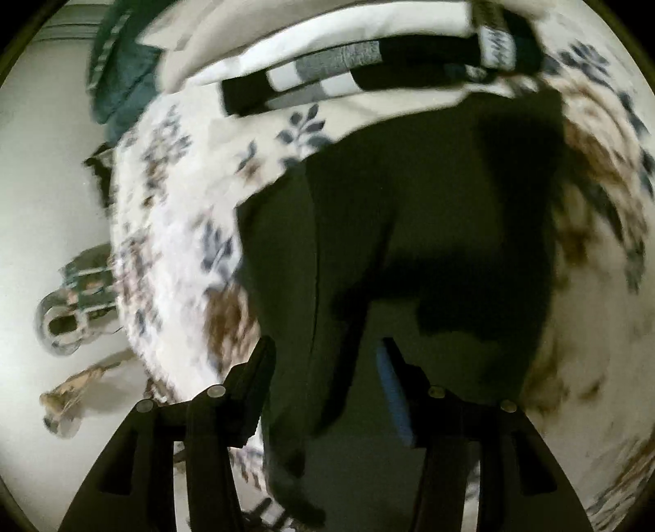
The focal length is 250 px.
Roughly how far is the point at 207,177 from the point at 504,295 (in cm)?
36.1

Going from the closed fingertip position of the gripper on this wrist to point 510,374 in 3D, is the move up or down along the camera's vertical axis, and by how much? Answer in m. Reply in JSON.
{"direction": "down", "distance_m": 0.028}

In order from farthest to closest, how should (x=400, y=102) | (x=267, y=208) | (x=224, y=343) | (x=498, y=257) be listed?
(x=224, y=343) → (x=267, y=208) → (x=400, y=102) → (x=498, y=257)

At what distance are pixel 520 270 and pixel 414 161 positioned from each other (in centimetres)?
10.2

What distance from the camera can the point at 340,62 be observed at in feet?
0.500

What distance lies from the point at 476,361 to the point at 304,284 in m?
0.143

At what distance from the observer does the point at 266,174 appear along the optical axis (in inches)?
9.95

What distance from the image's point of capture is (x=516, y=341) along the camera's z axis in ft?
0.399

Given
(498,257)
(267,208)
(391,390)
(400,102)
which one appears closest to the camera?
(391,390)

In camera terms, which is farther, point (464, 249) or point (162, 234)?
point (162, 234)

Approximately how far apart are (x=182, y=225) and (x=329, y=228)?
11.40 inches

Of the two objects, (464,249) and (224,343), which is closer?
(464,249)

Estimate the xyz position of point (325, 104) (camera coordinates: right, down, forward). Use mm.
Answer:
(1, -168, 205)

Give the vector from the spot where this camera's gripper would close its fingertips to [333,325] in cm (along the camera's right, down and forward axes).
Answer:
(0.6, 0.1, 6.0)

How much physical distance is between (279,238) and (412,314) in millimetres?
129

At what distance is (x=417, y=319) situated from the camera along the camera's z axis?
6.24 inches

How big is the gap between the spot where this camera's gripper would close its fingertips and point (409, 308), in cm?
6.7

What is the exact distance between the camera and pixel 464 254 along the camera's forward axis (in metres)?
0.140

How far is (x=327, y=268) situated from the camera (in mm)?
191

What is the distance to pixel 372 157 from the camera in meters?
0.173

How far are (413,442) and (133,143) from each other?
2.932 ft

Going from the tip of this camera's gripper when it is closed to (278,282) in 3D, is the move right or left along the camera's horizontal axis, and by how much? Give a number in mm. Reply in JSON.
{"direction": "left", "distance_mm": 41}

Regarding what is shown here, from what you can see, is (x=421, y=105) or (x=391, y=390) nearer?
(x=391, y=390)

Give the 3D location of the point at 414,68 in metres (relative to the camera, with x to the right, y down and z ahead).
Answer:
(0.071, -0.163, 0.137)

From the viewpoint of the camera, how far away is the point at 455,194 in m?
0.142

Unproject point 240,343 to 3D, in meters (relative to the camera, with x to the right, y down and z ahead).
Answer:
(-0.109, 0.088, 0.307)

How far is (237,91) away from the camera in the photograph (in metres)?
0.212
